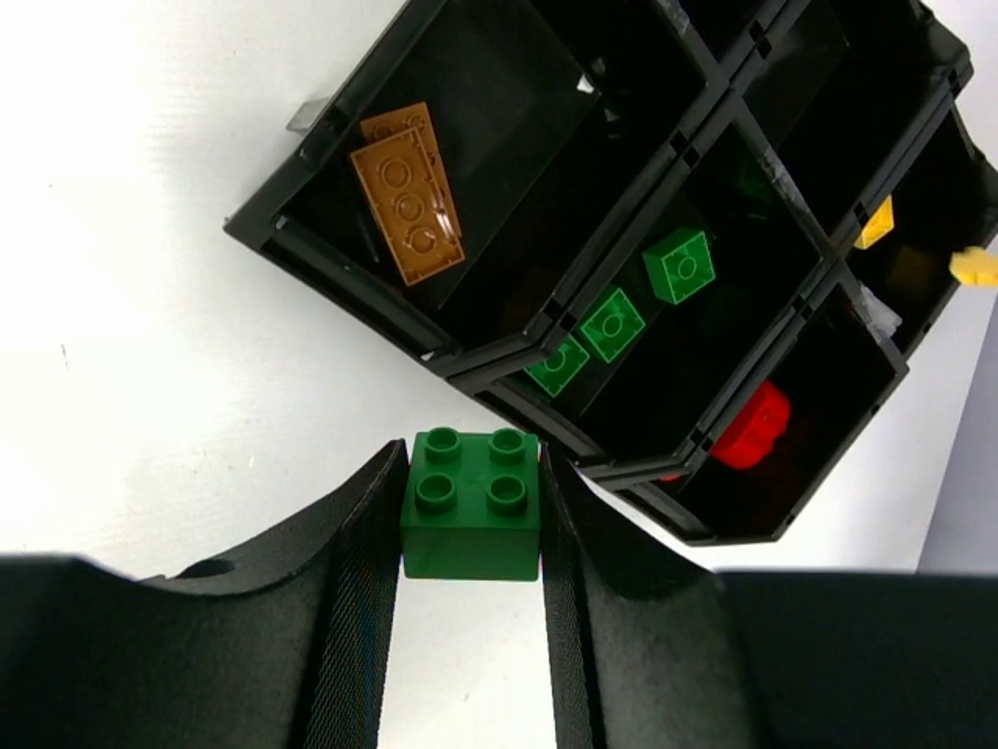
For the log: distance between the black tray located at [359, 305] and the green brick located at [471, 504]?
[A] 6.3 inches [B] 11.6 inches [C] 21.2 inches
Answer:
[A] 6.3 inches
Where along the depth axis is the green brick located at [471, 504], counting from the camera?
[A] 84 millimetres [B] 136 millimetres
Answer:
[B] 136 millimetres
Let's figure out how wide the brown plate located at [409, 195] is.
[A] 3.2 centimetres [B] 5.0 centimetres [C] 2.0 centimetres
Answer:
[A] 3.2 centimetres
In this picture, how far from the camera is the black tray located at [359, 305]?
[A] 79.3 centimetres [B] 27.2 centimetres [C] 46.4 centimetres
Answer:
[B] 27.2 centimetres
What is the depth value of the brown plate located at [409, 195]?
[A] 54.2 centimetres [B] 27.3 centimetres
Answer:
[B] 27.3 centimetres
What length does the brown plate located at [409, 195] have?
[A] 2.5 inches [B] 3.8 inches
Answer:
[A] 2.5 inches
